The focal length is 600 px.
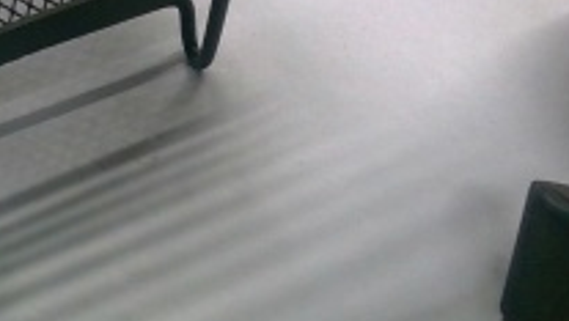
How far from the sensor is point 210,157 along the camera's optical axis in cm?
11.1

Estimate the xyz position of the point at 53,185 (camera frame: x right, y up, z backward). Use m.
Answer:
(-0.042, -0.004, -0.103)

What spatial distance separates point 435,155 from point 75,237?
6.9 centimetres

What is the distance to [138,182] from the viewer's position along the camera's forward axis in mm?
106

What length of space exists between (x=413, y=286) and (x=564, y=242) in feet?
0.094

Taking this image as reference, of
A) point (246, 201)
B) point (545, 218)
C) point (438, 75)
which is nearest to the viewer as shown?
point (545, 218)

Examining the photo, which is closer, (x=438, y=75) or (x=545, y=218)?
(x=545, y=218)

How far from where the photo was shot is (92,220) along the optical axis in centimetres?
10.1

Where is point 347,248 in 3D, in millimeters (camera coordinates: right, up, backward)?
(11, -15, -107)

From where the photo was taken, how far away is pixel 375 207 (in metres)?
0.112

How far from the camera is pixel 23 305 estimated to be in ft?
0.300

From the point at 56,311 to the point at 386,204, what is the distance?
0.061 m

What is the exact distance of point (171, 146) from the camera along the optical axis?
0.111 m

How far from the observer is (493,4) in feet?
0.465

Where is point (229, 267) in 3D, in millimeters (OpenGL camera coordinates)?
(-10, -18, -101)

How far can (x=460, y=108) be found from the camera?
0.126 m

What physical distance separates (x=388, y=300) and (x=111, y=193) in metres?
0.052

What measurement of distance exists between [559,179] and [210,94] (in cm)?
6.8

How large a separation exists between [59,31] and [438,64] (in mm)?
78

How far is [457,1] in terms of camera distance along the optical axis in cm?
14.0

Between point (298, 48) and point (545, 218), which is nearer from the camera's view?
point (545, 218)

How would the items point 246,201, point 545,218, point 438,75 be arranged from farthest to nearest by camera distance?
1. point 438,75
2. point 246,201
3. point 545,218

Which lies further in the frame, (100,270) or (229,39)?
(229,39)
